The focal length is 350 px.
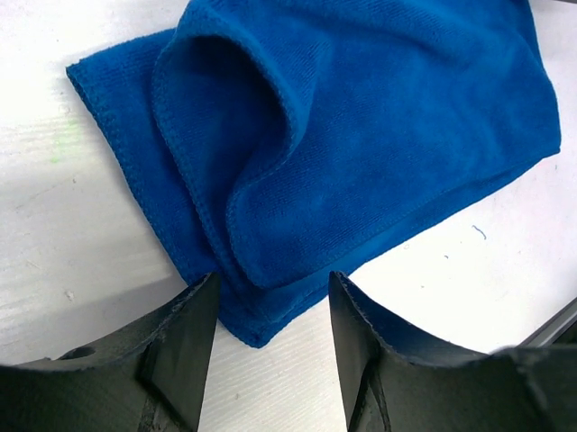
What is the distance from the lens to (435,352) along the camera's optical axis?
0.223 feet

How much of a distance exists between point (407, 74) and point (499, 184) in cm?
11.3

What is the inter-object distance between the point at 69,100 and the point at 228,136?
5.8cm

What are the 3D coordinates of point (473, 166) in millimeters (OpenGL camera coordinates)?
(113, 33, -219)

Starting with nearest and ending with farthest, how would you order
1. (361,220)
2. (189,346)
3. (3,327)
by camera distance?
(189,346), (3,327), (361,220)

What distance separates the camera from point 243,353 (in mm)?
175

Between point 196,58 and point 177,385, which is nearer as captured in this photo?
point 177,385

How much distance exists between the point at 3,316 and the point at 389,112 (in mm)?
185

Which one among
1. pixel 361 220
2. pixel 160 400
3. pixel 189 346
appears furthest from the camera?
pixel 361 220

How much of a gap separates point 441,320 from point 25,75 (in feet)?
0.919

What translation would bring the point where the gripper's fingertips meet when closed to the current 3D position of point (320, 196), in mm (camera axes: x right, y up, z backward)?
(20, 35, -18)

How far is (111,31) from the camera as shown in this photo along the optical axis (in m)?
0.128

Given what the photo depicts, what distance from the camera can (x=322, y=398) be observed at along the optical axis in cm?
20.7

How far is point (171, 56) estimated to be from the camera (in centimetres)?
12.3

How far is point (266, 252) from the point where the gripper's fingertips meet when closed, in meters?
0.013

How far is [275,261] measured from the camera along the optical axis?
157mm

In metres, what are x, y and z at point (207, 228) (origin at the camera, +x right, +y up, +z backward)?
(-0.036, -0.004, -0.146)

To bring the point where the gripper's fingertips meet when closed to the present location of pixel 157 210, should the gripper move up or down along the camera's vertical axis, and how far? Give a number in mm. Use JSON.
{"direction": "up", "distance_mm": 28}

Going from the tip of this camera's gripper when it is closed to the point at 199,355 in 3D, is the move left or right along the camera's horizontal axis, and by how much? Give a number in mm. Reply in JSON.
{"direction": "left", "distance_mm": 21}

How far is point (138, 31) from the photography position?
133 millimetres

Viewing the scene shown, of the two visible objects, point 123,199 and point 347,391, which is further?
point 123,199

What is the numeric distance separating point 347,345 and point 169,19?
0.453 feet

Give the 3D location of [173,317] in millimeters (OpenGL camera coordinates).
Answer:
(-32, -26, -94)

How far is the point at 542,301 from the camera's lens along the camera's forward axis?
1.178 ft

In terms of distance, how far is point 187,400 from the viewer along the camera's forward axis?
0.312 ft

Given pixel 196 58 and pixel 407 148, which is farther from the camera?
pixel 407 148

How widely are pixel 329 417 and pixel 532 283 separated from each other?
0.255 m
